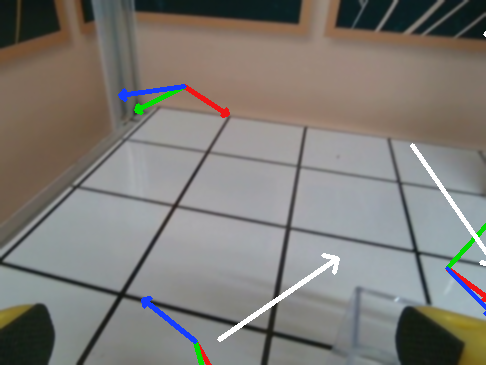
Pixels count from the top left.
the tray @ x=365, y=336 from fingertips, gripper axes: 8.7 centimeters to the right, then 10.1 centimeters down, then 8.5 centimeters forward.
